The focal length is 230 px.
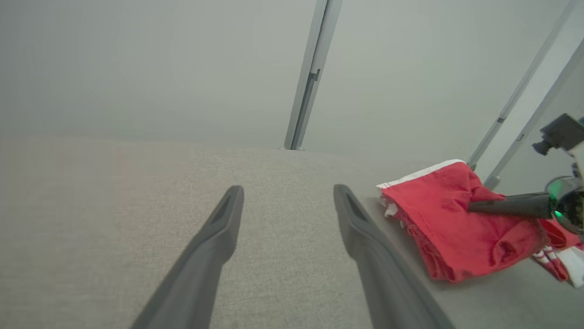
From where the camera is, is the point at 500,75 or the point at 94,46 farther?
the point at 500,75

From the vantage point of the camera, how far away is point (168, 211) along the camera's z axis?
232 mm

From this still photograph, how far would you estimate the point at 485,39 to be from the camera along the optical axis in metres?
0.805

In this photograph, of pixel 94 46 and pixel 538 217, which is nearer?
pixel 538 217

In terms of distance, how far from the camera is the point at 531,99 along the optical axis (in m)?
0.938

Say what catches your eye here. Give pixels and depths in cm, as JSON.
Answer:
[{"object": "garment", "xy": [454, 225], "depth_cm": 25.4}]

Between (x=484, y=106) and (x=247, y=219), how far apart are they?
118.7 centimetres

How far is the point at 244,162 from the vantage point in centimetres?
36.4

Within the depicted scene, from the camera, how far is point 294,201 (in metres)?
0.291

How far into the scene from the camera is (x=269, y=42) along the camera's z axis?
60.2cm

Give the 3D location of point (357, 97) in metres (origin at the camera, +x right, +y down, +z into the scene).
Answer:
(0.219, -0.227, 0.778)

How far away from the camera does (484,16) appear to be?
0.759 metres

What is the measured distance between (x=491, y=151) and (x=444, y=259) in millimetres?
1179

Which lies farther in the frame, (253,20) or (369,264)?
(253,20)

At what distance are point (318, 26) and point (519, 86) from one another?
3.242ft

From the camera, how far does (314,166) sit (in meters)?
0.403

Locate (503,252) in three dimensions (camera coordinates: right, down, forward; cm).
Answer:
(22.5, 9.4, 22.9)

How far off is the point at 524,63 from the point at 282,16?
3.462ft
